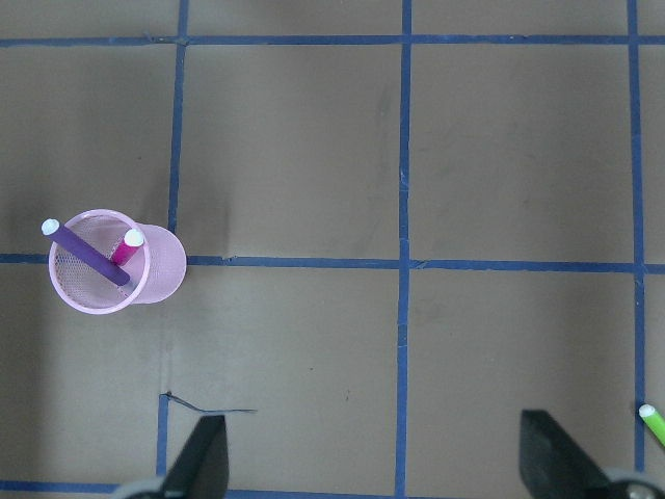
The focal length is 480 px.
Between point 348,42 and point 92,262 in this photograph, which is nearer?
point 92,262

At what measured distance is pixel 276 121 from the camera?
51.4 centimetres

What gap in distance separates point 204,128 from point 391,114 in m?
0.201

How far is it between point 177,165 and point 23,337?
24.6 cm

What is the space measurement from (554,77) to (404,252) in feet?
0.796

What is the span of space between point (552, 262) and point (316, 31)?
1.143 feet

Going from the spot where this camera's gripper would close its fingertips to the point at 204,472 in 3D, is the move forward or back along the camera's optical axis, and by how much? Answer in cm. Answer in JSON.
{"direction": "back", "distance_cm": 4.0}

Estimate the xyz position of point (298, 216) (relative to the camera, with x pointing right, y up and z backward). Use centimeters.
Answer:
(-4.2, 3.1, -50.7)

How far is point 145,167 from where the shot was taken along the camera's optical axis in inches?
20.32

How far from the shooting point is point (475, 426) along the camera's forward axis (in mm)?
487

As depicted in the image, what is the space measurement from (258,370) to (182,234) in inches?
6.47

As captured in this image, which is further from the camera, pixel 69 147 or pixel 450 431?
pixel 69 147

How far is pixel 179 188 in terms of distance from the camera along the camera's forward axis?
514 millimetres

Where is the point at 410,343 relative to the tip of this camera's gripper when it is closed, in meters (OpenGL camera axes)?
(0.064, -0.040, -0.335)

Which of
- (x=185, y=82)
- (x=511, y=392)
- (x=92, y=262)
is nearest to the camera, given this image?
(x=92, y=262)

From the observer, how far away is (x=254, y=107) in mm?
515

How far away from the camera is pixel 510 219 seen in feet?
1.634

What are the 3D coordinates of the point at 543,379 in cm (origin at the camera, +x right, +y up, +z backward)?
(20.8, -13.6, -48.7)

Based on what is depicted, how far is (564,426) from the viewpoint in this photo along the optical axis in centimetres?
48.3

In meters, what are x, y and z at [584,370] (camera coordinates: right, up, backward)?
(0.249, -0.126, -0.486)

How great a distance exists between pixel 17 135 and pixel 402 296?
1.490 ft

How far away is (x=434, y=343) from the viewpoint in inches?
19.42

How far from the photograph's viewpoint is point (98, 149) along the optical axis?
1.704 ft

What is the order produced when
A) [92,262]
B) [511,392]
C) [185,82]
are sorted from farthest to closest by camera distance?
[185,82] → [511,392] → [92,262]

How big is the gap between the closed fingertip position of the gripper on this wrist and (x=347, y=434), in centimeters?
35.7

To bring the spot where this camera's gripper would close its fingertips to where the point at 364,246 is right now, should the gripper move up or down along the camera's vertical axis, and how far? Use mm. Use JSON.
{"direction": "up", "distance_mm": 59}

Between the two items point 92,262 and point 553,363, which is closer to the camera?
point 92,262
